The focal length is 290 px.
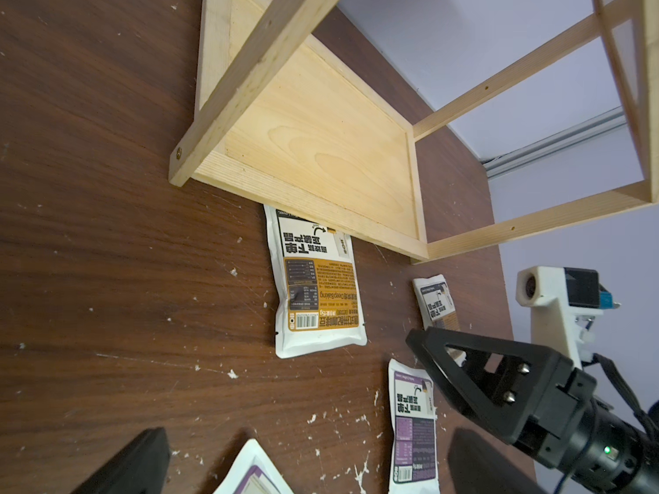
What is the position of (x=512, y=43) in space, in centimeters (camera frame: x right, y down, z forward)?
(27.9, -29.3, 50.5)

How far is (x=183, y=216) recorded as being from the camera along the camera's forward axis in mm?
190

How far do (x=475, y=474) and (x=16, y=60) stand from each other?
254 mm

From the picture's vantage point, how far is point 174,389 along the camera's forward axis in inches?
6.33

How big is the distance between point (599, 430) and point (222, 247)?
282 mm

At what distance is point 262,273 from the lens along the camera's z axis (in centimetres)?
22.6

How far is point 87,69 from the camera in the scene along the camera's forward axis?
0.553ft

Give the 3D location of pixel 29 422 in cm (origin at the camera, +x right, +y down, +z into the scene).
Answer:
(-13.4, 7.3, 11.5)

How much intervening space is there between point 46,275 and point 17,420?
61 millimetres

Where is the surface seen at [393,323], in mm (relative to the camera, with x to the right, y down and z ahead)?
(70, 82, 335)

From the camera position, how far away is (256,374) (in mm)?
201

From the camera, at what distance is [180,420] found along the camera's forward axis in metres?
0.159

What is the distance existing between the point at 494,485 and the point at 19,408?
18.1 cm

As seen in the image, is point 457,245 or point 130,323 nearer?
point 130,323

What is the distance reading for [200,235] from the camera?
19.6 cm

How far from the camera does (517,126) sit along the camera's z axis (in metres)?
0.668

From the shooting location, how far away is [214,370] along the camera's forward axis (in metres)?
0.180

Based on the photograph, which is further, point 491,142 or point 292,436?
point 491,142

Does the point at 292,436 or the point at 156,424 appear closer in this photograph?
the point at 156,424

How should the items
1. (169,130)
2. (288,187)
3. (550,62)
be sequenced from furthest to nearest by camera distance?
(550,62)
(288,187)
(169,130)

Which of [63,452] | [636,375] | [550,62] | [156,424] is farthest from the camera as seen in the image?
[636,375]

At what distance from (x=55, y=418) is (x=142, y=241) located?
0.300 ft

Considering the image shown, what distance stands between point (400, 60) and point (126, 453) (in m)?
0.565
